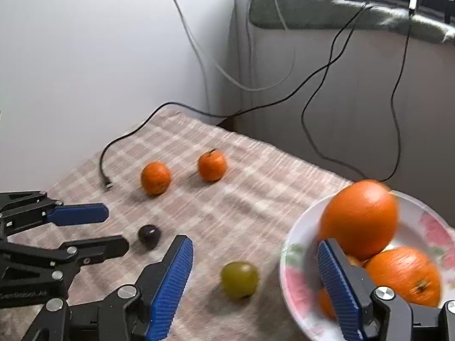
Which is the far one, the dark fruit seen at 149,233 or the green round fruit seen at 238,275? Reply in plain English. Looking at the dark fruit seen at 149,233 and the green round fruit seen at 238,275, the one further back is the dark fruit.
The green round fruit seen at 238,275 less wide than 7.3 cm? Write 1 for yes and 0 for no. 1
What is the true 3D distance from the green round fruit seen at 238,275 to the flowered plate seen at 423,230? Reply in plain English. The estimated distance from the flowered plate seen at 423,230 to the green round fruit seen at 238,275 is 18.9 cm.
